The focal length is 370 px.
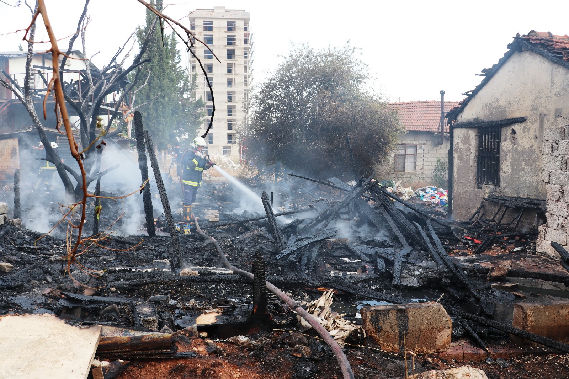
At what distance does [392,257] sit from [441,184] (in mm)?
16362

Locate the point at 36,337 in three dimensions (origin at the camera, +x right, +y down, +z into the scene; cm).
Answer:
(-207, 123, 311)

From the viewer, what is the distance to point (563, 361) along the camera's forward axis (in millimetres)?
4059

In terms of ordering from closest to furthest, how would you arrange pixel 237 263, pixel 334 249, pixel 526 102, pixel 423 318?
pixel 423 318 < pixel 237 263 < pixel 334 249 < pixel 526 102

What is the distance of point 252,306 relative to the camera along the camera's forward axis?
4648 mm

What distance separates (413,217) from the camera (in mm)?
10344

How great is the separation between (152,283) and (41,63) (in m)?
24.0

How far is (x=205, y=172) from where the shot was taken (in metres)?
27.3

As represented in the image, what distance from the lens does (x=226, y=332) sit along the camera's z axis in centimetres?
418

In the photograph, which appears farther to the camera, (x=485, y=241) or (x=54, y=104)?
(x=54, y=104)

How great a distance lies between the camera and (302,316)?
4.13 m

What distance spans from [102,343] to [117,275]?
2383 mm

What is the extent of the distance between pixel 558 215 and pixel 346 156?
993 centimetres

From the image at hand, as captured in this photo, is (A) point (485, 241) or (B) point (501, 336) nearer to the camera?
(B) point (501, 336)

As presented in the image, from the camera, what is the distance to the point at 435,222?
1055 centimetres

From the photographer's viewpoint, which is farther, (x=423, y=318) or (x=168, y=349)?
(x=423, y=318)

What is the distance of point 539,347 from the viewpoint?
4.29 m

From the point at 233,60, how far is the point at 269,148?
48.2 m

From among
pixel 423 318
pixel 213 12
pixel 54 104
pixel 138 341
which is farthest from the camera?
pixel 213 12

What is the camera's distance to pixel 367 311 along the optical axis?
4195 mm

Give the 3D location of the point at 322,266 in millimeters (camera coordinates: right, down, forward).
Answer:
(786, 1590, 7668)

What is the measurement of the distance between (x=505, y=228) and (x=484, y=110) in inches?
162

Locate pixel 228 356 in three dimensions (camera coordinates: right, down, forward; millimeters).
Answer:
(-530, 1575, 3510)
